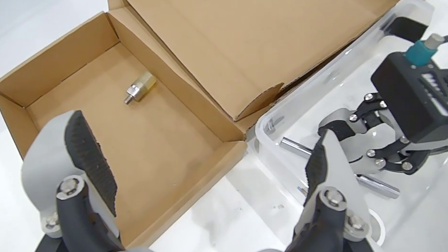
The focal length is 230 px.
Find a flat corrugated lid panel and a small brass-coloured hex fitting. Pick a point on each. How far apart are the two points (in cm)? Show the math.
Flat corrugated lid panel: at (240, 19), depth ≈ 35.3 cm
Small brass-coloured hex fitting: at (138, 87), depth ≈ 35.2 cm
Difference across the image ≈ 19.0 cm
Depth difference = 35.3 − 35.2 = 0.1 cm
Distance = √(difference across the image² + depth difference²) = √(19.0² + 0.1²) = 19.0 cm
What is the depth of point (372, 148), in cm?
25.3
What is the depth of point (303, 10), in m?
0.340
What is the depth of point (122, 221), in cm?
29.1
